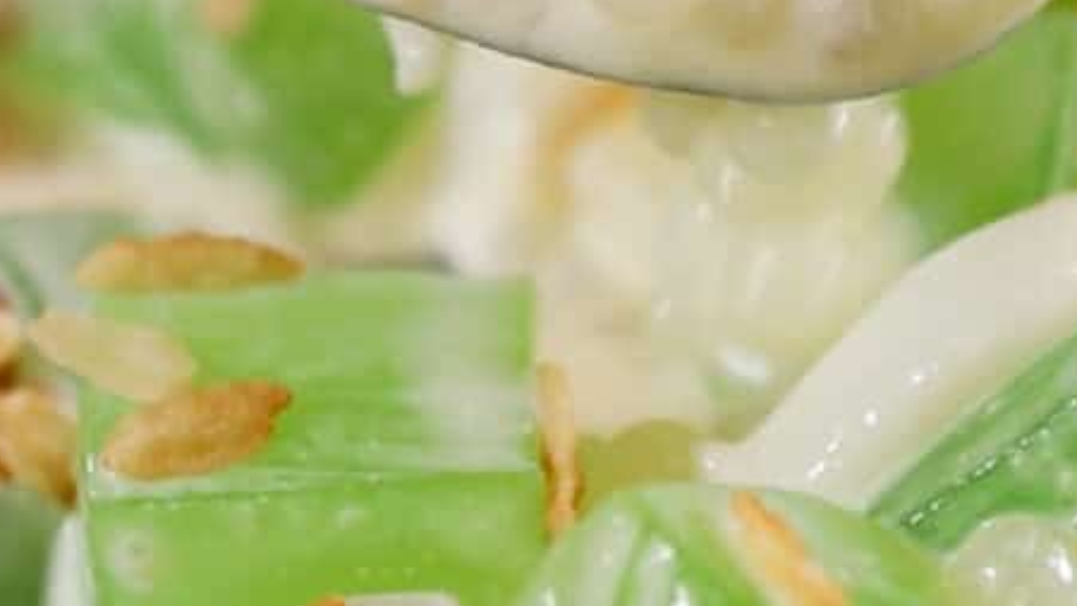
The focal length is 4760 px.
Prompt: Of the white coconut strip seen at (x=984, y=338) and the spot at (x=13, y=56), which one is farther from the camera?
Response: spot at (x=13, y=56)

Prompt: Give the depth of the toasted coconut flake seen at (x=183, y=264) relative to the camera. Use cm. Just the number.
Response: 22.7

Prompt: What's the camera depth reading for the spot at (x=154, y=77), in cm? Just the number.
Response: 24.9

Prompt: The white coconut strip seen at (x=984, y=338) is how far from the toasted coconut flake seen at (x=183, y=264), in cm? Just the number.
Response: 3.9

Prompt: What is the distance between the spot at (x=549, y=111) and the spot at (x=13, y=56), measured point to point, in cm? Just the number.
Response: 3.8

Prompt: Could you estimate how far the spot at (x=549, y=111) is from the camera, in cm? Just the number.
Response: 23.7

